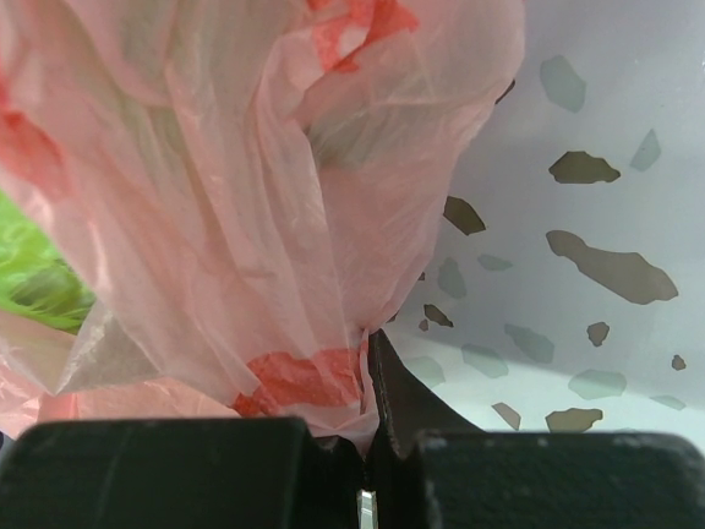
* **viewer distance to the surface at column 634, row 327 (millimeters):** 116
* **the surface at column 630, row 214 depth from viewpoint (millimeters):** 101
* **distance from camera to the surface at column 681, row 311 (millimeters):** 108
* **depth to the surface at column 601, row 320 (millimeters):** 120
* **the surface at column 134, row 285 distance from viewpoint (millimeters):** 82
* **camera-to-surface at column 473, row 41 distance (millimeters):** 87
